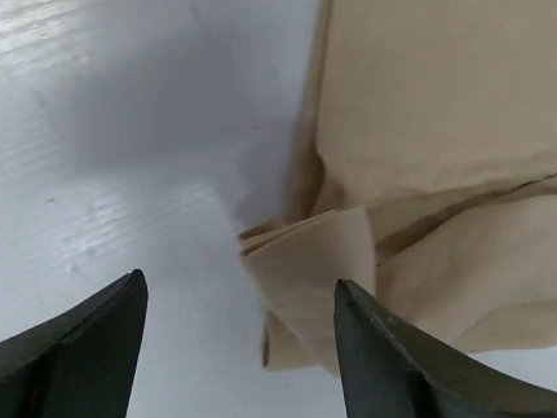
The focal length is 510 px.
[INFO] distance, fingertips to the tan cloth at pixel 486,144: 15.2 cm
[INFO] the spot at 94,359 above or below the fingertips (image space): below
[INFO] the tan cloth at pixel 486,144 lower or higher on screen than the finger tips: higher
